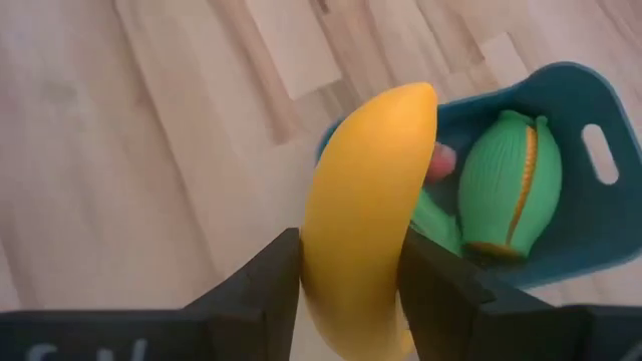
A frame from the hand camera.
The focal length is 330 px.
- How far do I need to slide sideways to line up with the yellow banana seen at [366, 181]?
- 2 mm to the right
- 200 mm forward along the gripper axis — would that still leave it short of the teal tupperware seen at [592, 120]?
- No
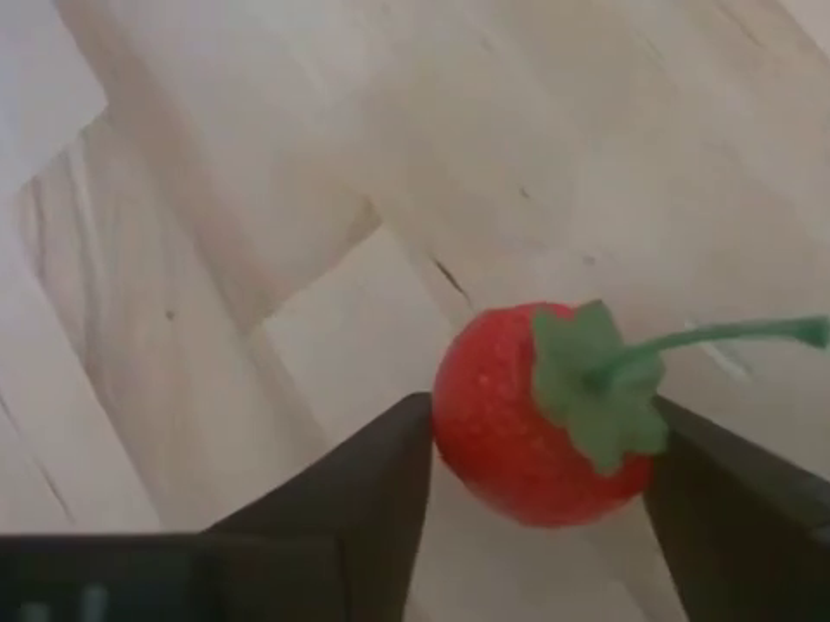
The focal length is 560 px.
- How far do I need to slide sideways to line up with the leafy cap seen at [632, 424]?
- 12 mm to the right
